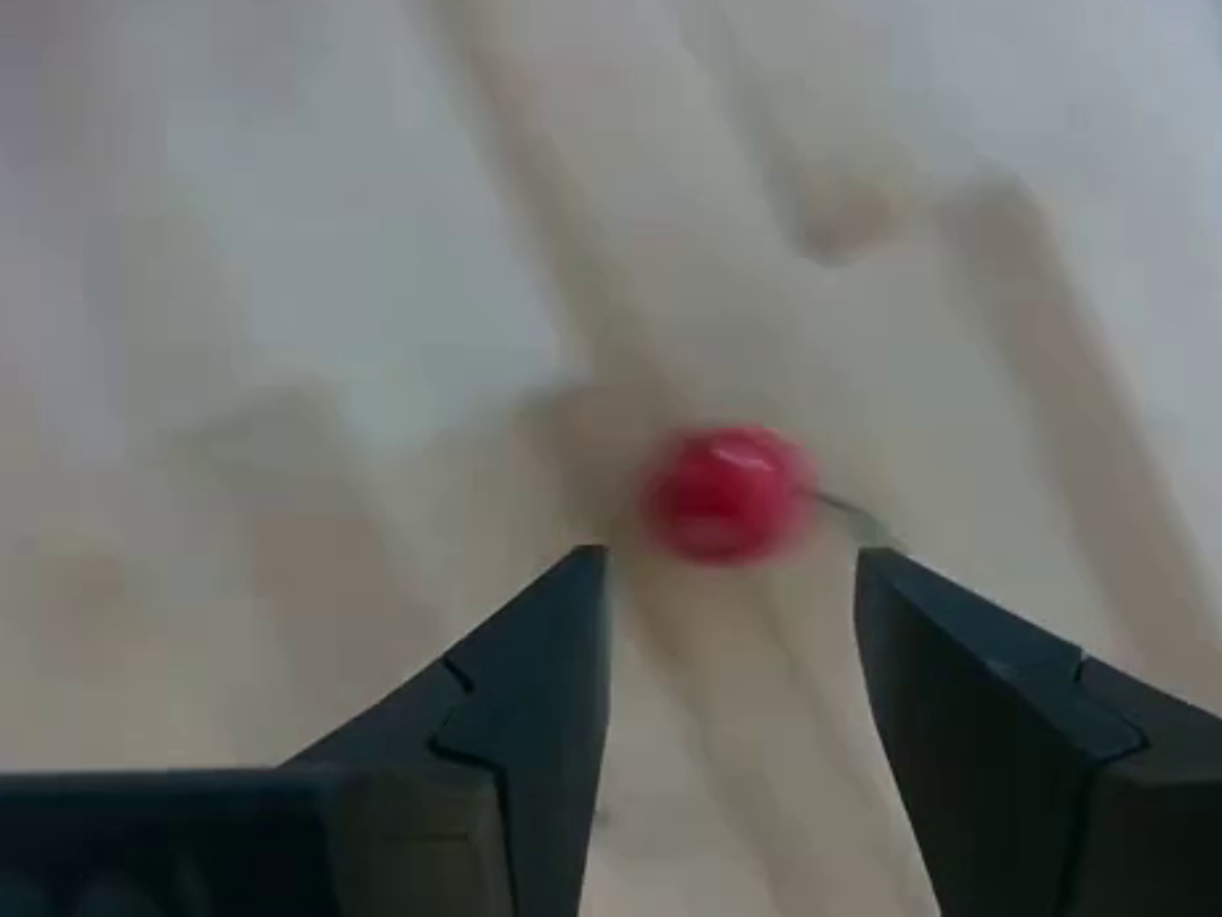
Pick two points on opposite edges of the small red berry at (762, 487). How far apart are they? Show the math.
Physical span: about 2.3 cm
Endpoints: (762, 429), (762, 559)
Span in pixels = 559 - 429 = 130 px
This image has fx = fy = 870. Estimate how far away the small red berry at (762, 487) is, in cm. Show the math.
Depth = focal length * physical span / span in pixels = 870 * 2.3 / 130 = 15.4 cm
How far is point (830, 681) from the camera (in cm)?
16.6
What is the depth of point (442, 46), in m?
0.153
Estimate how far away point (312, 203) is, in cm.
15.3
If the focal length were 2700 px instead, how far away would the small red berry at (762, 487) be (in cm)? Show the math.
Depth = focal length * physical span / span in pixels = 2700 * 2.3 / 130 = 47.8 cm
